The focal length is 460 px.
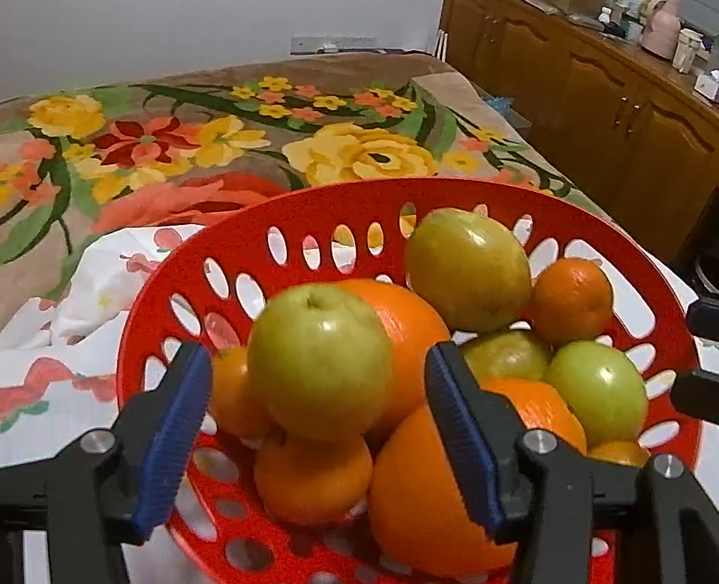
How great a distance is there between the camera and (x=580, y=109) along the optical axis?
141.1cm

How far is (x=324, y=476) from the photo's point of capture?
15.6cm

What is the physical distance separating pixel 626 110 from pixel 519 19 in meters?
0.612

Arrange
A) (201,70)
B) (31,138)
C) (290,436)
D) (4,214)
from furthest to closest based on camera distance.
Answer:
(201,70) > (31,138) > (4,214) > (290,436)

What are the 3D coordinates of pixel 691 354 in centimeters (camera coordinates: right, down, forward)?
(15.6, 3.5, 17.5)

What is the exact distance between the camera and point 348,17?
71.14 inches

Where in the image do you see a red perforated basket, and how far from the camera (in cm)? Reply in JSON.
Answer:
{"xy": [190, 289], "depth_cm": 18.3}

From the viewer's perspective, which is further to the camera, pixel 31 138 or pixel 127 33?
pixel 127 33

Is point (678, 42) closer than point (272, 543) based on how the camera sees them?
No

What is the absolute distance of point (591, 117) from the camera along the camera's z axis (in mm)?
1382

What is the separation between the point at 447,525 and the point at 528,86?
1824mm

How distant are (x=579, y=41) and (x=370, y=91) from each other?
2.753 ft

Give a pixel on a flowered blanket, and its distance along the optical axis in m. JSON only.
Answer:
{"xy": [250, 139], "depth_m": 0.919}

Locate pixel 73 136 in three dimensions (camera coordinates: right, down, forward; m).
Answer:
(-0.627, -0.327, 0.831)

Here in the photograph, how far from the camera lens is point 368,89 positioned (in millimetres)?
1157

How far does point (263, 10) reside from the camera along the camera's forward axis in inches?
64.34

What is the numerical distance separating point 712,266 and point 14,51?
278.3 centimetres

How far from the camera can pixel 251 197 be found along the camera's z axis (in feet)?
2.576

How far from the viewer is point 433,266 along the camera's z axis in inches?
8.67
